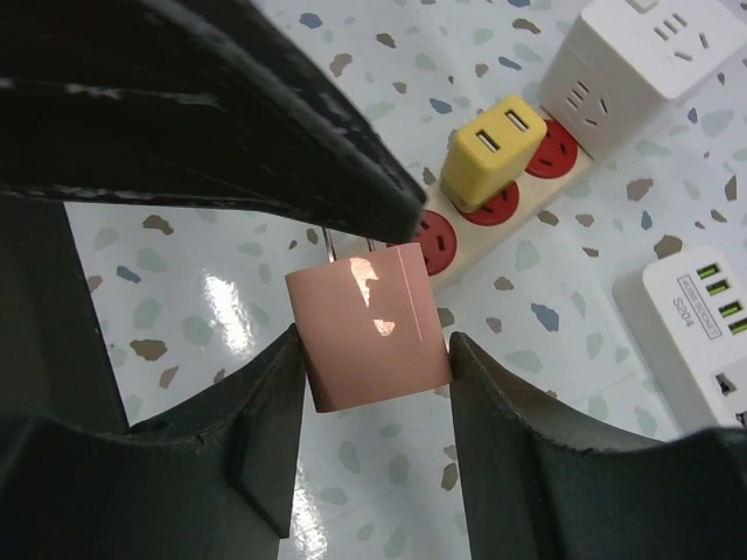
> If you measured from the camera, would the cream power strip at (x=467, y=228) or the pink two-pin plug at (x=371, y=327) be closer?
the pink two-pin plug
> What's the yellow plug at (x=502, y=146)'s width? Say it as you would aloud.
six centimetres
> Can I get the width of the pink two-pin plug at (x=371, y=327)? Say it as you would aloud.
four centimetres
> The yellow plug at (x=502, y=146) from the cream power strip at (x=467, y=228), distance? Say it as you would aloud.
five centimetres
